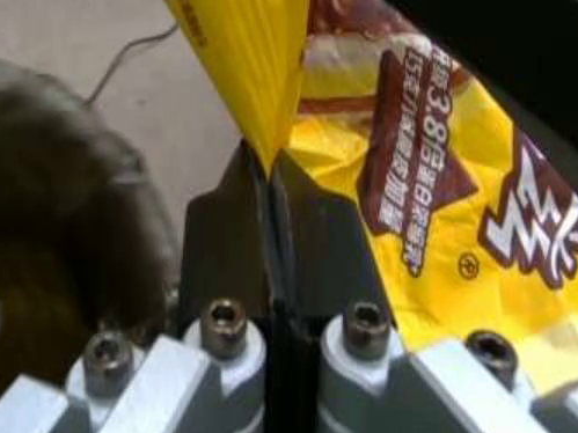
The distance from the camera to the surface at (533, 10) is 68 cm.
From where the picture was taken, the surface at (134, 94) is about 103 cm away.
The camera's distance to the surface at (529, 72) comes out to 70 cm.
Checking the surface at (491, 57) against the surface at (48, 64), the farther from the camera turns out to be the surface at (48, 64).
From where the picture was taken, the surface at (255, 16) is about 12 cm away.
The camera is separated from the surface at (262, 1) by 12 cm.
